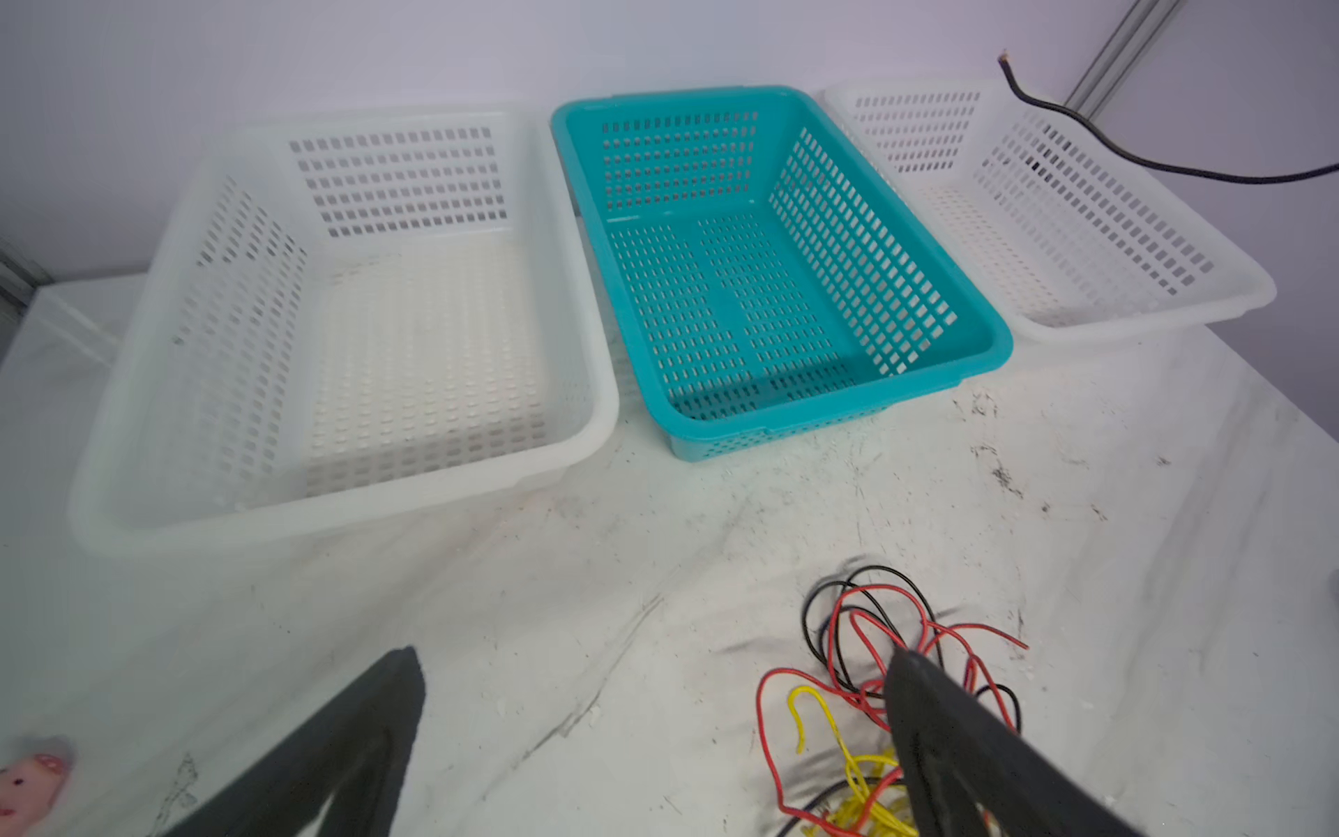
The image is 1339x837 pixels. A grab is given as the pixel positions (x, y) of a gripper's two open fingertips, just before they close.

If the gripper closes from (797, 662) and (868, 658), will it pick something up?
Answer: Yes

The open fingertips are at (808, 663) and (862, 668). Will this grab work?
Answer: Yes

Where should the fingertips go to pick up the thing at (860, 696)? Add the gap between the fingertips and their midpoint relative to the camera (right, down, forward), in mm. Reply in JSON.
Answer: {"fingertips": [[796, 656], [872, 663]], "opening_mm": 50, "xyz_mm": [115, 150, 305]}

